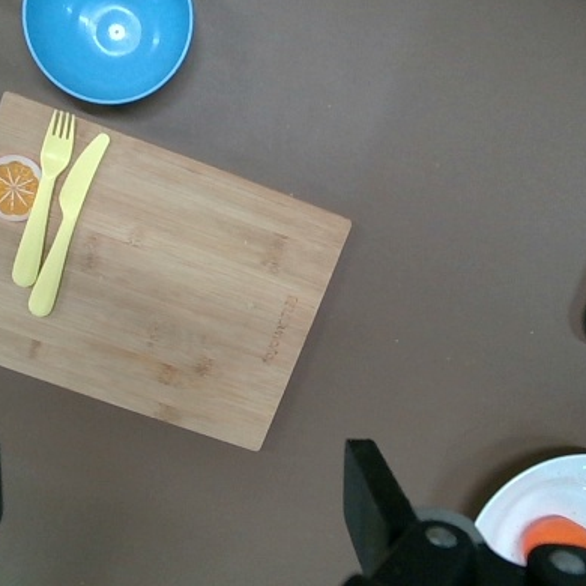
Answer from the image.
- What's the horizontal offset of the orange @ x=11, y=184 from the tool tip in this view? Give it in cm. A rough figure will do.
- 17 cm to the left
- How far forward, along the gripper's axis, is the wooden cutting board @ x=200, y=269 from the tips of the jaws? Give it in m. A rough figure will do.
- ~0.37 m
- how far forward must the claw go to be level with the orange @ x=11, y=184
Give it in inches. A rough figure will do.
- ~14 in
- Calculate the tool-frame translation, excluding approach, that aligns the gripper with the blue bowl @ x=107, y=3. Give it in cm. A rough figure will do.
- 8 cm to the left, 23 cm up
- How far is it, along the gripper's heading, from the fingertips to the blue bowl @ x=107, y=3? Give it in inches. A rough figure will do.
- ~14 in
